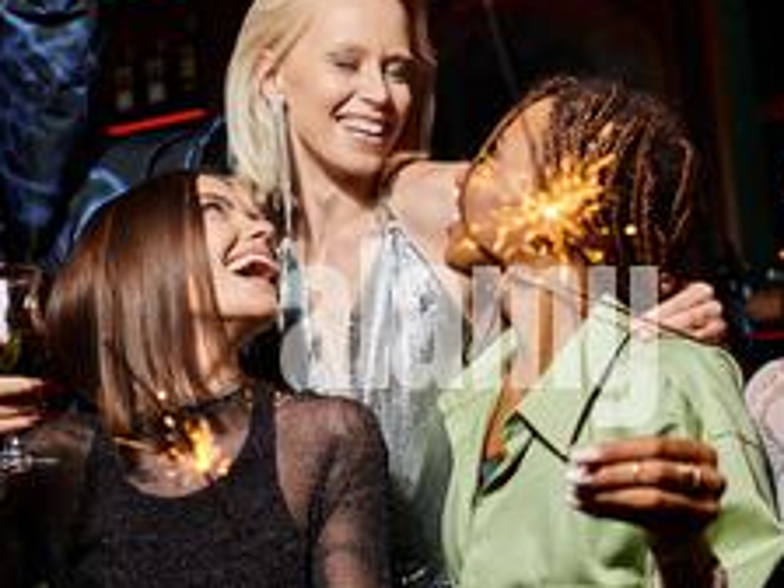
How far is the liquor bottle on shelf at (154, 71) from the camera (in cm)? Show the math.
Edges: (157, 44), (159, 105)
Actual size ≈ 19.1 cm
Size in the image = √((159 - 157)² + (105 - 44)²) = 61 px
Focal length ≈ 1520 px
Depth = focal length × actual size / size in the image = 1520 × 19.1 / 61 = 475.9 cm
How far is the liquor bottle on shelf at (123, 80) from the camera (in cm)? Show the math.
Edges: (122, 52), (124, 113)
Actual size ≈ 19.3 cm
Size in the image = √((124 - 122)² + (113 - 52)²) = 61 px
Depth = focal length × actual size / size in the image = 1520 × 19.3 / 61 = 480.9 cm
